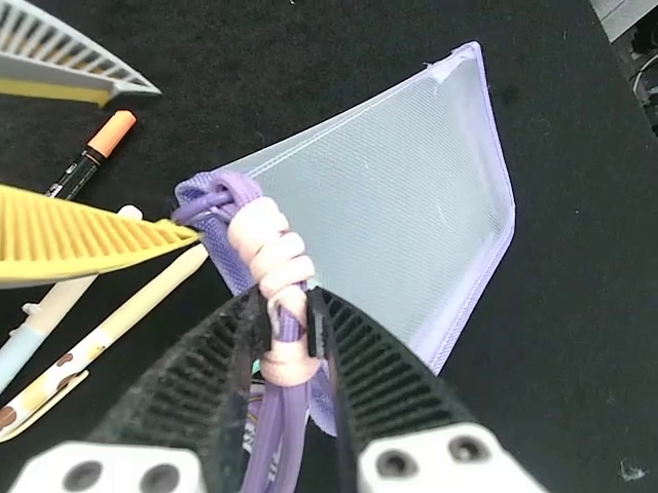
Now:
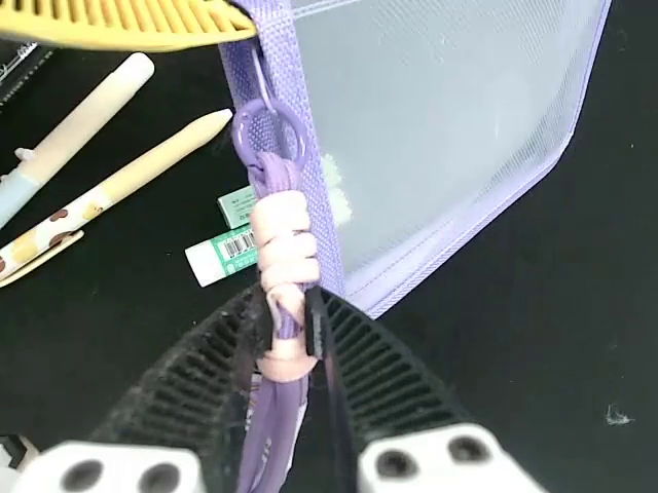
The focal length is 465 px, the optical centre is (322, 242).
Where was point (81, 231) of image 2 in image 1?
[86, 371]
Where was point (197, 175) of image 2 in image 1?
[189, 301]
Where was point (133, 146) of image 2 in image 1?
[128, 285]
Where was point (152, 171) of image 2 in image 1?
[147, 304]
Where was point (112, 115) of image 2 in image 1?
hidden
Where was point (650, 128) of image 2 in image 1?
[590, 194]
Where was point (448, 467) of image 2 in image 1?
on the gripper
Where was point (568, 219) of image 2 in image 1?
[535, 286]
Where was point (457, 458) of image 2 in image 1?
on the gripper
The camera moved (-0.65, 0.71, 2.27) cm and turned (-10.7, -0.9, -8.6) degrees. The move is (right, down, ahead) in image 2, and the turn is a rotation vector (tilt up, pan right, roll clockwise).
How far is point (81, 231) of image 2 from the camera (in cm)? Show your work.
Same point in image 1: (86, 371)
Lens distortion: small
With the camera's turn undone = (86, 371) rotated by (10.7, 0.9, 8.6) degrees = (91, 246)
Shift in y = 246 - 231 = 15 px
Pixels from centre = 246 - 242 = 4 px
Depth = (focal length * move down - pixels from centre * move ahead) / shift = (465 * 0.71 - 4 * 2.27) / 15 = (330.15 - 9.08) / 15 = 321.07 / 15 = 21.4 cm
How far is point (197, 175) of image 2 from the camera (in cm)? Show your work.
Same point in image 1: (189, 301)
Lens distortion: small
With the camera's turn undone = (189, 301) rotated by (10.7, 0.9, 8.6) degrees = (196, 194)
Shift in y = 194 - 175 = 19 px
Pixels from centre = 194 - 242 = -48 px
Depth = (focal length * move down - pixels from centre * move ahead) / shift = (465 * 0.71 - (-48) * 2.27) / 19 = (330.15 - (-108.96)) / 19 = 439.11 / 19 = 23.1 cm
